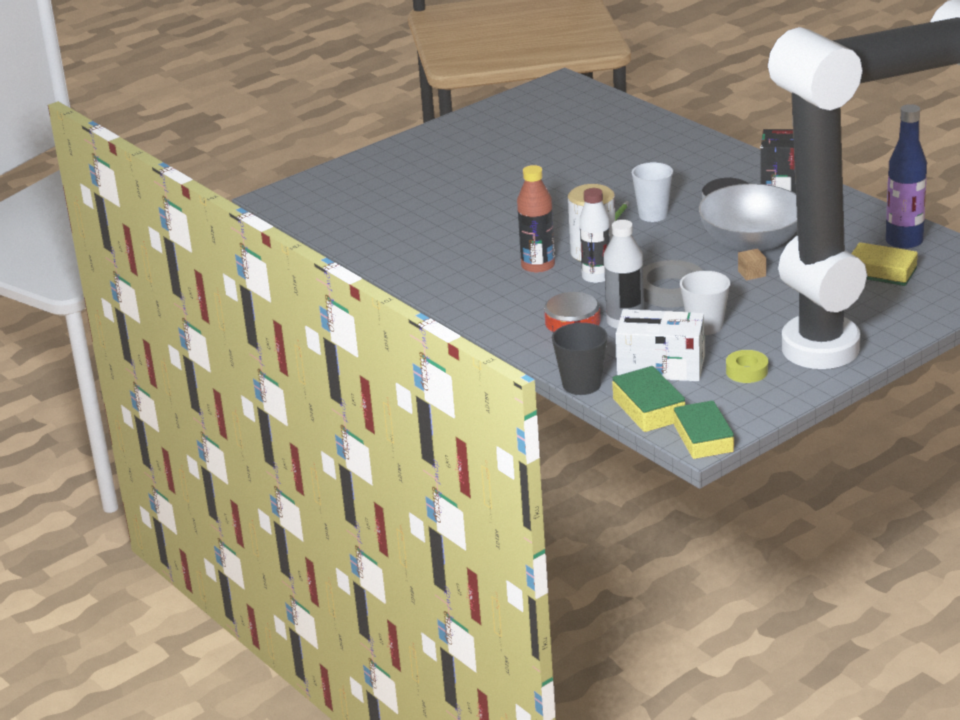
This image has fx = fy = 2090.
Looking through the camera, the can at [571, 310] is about 3.17 metres away.
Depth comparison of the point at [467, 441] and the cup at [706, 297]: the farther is the cup at [706, 297].
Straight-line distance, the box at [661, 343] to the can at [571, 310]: 0.20 metres.
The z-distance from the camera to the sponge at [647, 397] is 2.94 metres.
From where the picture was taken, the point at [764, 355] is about 3.05 metres away.
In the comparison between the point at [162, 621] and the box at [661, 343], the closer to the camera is the box at [661, 343].
